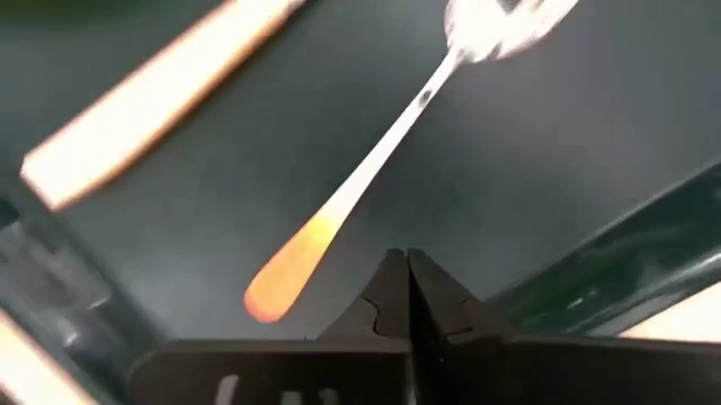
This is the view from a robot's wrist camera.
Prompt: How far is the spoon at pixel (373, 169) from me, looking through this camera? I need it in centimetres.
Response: It's 13.1 centimetres away.

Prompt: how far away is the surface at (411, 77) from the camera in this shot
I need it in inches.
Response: Close to 4.8 inches.

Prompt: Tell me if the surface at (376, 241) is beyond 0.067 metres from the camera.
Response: Yes.

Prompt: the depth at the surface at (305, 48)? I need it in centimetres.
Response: Maybe 12.3 centimetres.

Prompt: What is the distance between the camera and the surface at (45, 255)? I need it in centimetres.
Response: It's about 15.0 centimetres away.

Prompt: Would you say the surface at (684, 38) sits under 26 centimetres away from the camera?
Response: Yes.

